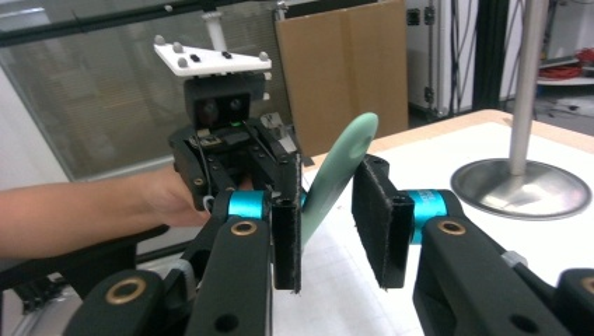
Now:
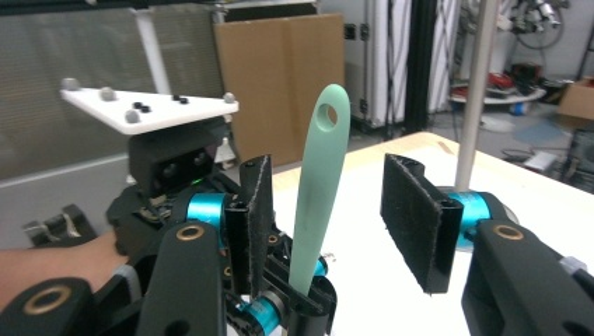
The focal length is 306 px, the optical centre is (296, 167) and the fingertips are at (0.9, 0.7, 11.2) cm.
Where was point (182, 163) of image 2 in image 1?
[221, 106]
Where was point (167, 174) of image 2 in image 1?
[208, 112]
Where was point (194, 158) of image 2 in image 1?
[230, 103]
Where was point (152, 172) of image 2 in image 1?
[195, 108]
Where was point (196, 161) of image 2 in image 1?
[233, 106]
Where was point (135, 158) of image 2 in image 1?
[186, 98]
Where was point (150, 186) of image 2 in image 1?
[195, 120]
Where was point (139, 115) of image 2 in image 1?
[188, 62]
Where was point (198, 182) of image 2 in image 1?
[236, 126]
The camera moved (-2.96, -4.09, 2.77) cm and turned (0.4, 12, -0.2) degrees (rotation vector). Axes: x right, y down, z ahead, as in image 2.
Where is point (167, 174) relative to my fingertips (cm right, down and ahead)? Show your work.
Match in image 1: (208, 112)
Lens distortion: small
Corrected for the turn = (208, 112) rotated by (-0.4, -12, 0.2) degrees = (133, 109)
Parallax in y = 109 - 174 = -65 px
Pixels from centre = 109 - 167 = -58 px
Depth = (focal length · move down - pixels from centre · move ahead) / parallax = (306 · (-4.09) - (-58) · 2.77) / (-65) = (-1251.54 - (-160.66)) / (-65) = -1090.88 / (-65) = 16.8 cm
Right of the camera = (x - centre x) · depth / focal length = (167 - 296) · 16.8 / 306 = -7.1 cm
Down from the camera = (y - centre y) · depth / focal length = (174 - 167) · 16.8 / 306 = 0.4 cm
Offset = (right, down, depth) - fingertips = (-7.1, 0.4, 16.8) - (0.9, 0.7, 11.2) = (-8.0, -0.3, 5.6) cm
Between the fingers? no
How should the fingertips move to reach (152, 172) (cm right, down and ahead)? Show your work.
Match in image 1: (195, 108)
Lens distortion: small
Corrected for the turn = (195, 108) rotated by (-0.4, -12, 0.2) degrees = (118, 104)
Parallax in y = 104 - 172 = -68 px
Pixels from centre = 104 - 167 = -63 px
Depth = (focal length · move down - pixels from centre · move ahead) / parallax = (306 · (-4.09) - (-63) · 2.77) / (-68) = (-1251.54 - (-174.51)) / (-68) = -1077.03 / (-68) = 15.8 cm
Right of the camera = (x - centre x) · depth / focal length = (152 - 296) · 15.8 / 306 = -7.4 cm
Down from the camera = (y - centre y) · depth / focal length = (172 - 167) · 15.8 / 306 = 0.3 cm
Offset = (right, down, depth) - fingertips = (-7.4, 0.3, 15.8) - (0.9, 0.7, 11.2) = (-8.3, -0.4, 4.6) cm
Between the fingers? no
